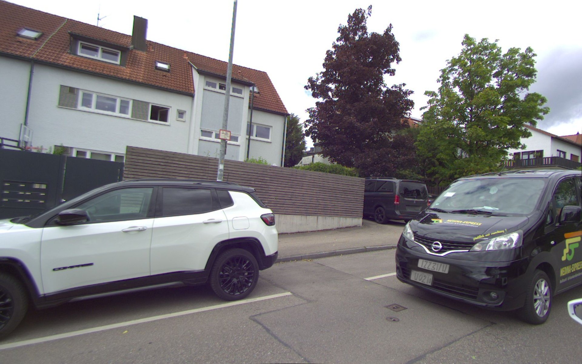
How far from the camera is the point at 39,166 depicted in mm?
6864

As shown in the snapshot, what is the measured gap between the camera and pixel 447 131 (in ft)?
59.0

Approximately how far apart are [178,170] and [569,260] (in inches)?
328

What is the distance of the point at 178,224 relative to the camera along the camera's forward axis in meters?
3.83

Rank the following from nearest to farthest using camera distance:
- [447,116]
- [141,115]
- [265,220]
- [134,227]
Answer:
[134,227] → [265,220] → [141,115] → [447,116]

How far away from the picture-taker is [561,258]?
3.99 metres

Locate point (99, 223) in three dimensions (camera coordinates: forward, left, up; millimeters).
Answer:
(3423, 2217, -429)

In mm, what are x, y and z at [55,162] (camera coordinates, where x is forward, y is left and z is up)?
(7014, 5582, 485)

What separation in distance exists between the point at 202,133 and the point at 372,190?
1030cm

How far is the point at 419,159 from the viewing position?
23347 millimetres

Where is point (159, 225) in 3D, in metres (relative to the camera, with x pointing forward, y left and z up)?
(3.71, 1.67, -0.49)

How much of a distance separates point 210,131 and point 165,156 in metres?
7.89

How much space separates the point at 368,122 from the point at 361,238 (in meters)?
9.80

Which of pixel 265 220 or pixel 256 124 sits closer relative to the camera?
pixel 265 220

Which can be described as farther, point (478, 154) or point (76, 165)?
point (478, 154)

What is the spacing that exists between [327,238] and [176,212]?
219 inches

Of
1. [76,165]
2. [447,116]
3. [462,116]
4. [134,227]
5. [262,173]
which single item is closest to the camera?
[134,227]

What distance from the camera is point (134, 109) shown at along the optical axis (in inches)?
607

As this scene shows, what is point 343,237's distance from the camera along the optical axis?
8835 mm

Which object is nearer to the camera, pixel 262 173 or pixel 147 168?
pixel 147 168

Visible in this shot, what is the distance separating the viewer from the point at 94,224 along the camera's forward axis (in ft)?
11.2

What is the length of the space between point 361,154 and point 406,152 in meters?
2.69

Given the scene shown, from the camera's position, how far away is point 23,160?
22.0ft
